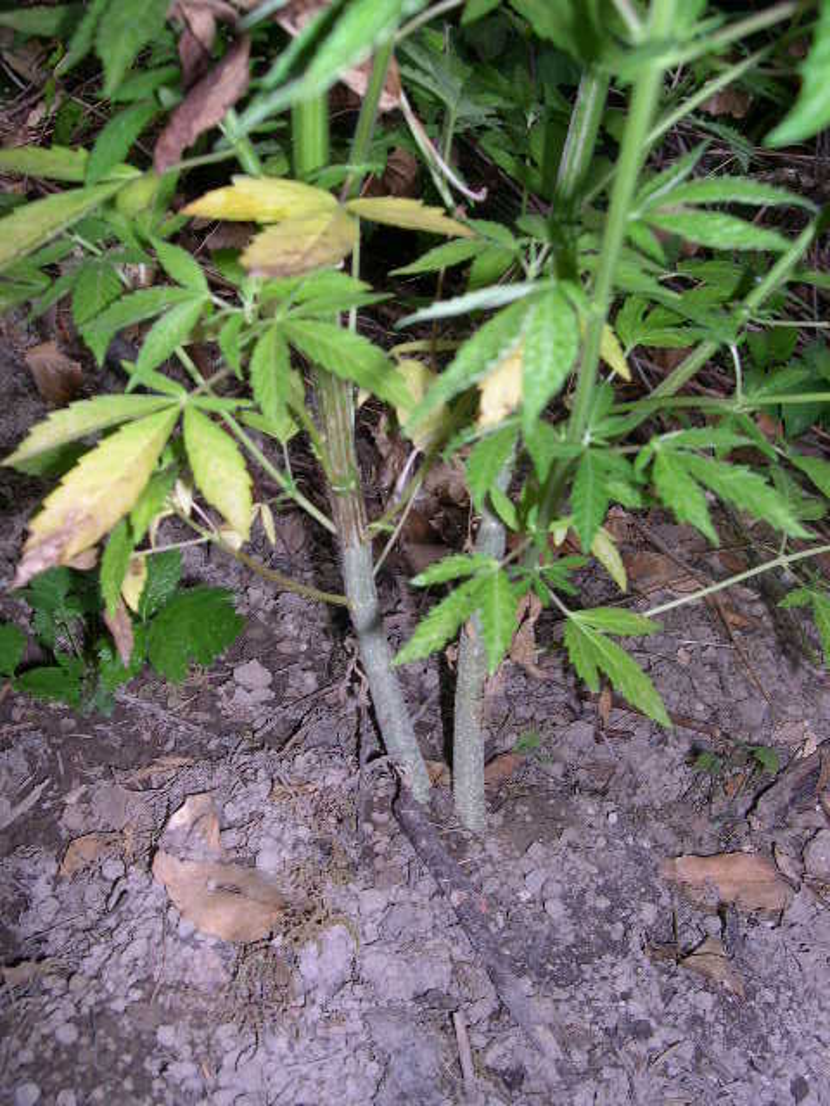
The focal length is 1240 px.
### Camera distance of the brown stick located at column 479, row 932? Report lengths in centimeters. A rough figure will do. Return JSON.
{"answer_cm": 71}

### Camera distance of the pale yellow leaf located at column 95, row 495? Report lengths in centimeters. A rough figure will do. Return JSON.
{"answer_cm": 49}

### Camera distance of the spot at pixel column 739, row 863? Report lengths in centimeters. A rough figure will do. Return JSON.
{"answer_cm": 77}

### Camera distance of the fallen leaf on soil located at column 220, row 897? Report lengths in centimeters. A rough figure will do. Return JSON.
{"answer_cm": 72}

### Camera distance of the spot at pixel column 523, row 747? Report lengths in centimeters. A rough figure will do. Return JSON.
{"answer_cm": 83}

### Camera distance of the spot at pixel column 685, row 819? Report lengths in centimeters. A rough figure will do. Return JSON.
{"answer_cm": 79}

